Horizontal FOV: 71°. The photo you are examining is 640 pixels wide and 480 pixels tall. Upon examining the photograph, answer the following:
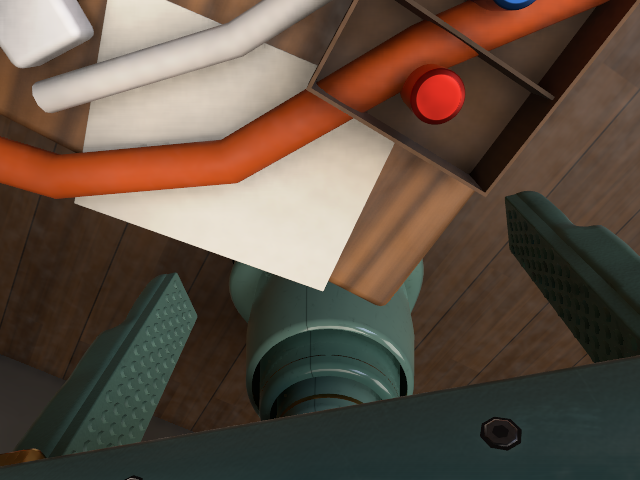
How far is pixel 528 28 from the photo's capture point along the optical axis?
357mm

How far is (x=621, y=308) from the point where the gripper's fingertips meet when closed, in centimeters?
8.5

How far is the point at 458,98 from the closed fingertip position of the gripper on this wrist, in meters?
0.24

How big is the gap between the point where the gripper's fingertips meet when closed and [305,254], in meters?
0.33

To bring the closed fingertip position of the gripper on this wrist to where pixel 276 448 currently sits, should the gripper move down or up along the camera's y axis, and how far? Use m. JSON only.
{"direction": "down", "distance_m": 0.022}

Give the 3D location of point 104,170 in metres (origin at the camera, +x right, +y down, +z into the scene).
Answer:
(-0.200, -0.064, 0.415)

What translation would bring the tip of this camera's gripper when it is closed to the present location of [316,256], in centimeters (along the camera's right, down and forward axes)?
(-1.0, 1.1, 33.3)

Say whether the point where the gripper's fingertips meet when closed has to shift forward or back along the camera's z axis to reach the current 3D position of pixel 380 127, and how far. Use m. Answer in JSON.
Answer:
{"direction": "forward", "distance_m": 0.227}

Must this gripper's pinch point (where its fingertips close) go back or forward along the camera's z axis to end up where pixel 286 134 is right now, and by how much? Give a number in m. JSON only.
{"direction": "forward", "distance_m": 0.241}

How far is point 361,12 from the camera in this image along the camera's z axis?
0.38 m

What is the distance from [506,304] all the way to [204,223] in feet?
3.76

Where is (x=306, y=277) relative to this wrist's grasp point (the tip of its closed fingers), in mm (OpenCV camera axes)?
(-21, 35, 346)

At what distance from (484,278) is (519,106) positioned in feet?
3.27

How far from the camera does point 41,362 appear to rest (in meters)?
1.52

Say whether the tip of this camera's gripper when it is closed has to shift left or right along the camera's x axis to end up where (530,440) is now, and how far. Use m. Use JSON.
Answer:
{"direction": "right", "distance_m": 0.018}

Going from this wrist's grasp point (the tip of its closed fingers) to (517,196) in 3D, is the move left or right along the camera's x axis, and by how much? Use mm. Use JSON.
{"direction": "right", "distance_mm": 54}

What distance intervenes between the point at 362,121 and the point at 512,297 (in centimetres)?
115.8

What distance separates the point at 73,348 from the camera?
4.888ft

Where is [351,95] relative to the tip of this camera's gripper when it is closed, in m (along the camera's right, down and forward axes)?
(0.020, -0.129, 0.225)

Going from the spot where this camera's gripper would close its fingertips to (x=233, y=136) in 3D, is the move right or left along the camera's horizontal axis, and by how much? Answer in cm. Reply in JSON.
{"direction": "left", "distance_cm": 8.5}
